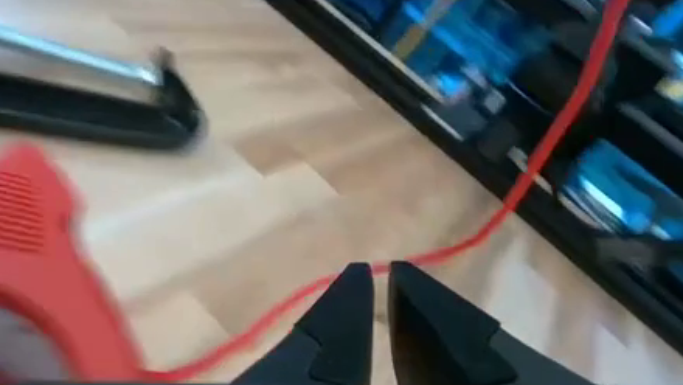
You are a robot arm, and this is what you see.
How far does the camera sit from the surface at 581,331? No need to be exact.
42 cm or so.
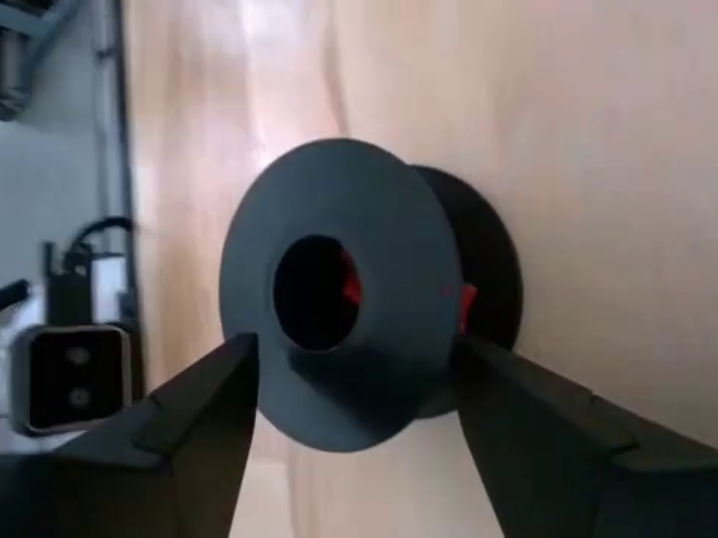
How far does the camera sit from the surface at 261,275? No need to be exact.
11 cm or so.
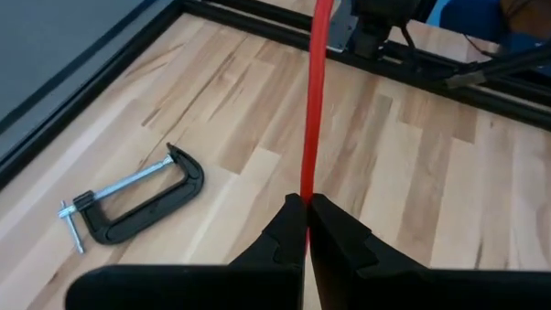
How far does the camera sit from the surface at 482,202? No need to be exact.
40 cm or so.
